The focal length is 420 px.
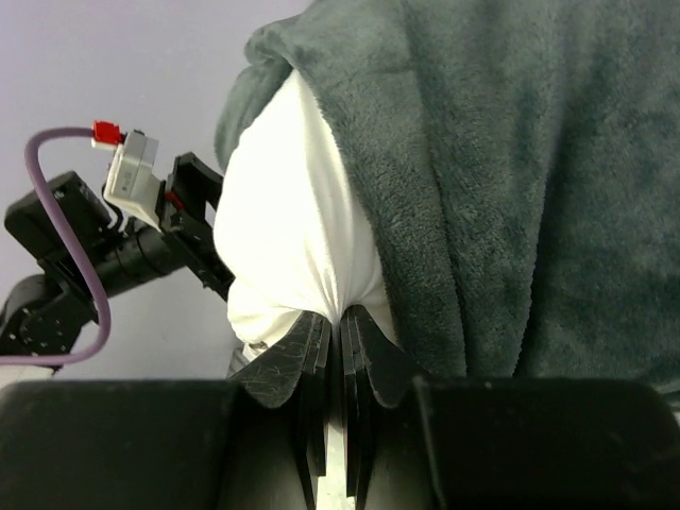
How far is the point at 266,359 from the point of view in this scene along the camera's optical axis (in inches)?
3.51

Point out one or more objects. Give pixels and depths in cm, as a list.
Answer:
- pillowcase [292,213]: 12.3 cm

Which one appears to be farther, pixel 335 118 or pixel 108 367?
pixel 108 367

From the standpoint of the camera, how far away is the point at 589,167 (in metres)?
0.142

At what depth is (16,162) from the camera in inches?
22.77

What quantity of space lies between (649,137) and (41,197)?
1.275 ft

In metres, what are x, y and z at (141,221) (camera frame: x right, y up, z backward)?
(-0.173, 0.029, -0.370)

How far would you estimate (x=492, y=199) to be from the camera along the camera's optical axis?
0.128m

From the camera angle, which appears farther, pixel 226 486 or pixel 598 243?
pixel 598 243

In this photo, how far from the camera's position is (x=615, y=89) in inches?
5.55

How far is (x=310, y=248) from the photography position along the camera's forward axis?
120 millimetres

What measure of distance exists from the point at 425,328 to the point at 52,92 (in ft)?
2.203

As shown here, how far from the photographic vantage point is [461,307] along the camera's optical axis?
0.129 m

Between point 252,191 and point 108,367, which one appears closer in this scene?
point 252,191

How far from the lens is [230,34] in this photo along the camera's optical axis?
69.7 cm

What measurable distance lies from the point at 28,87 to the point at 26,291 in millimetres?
364

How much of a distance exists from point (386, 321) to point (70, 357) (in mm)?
358

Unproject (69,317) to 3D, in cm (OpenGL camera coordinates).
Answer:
(-23.4, -5.5, -36.3)
